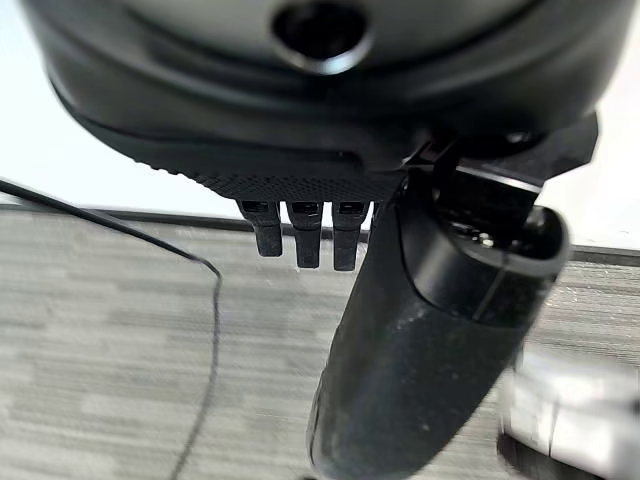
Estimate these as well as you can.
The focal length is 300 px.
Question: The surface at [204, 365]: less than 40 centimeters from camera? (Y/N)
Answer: N

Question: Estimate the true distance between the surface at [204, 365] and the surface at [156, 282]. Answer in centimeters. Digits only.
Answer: 22.4

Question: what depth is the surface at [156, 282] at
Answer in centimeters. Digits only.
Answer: 70.2

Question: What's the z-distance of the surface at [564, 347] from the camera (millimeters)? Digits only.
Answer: 635

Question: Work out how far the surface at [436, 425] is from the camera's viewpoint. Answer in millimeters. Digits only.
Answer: 76

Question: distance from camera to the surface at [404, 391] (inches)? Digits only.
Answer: 2.8

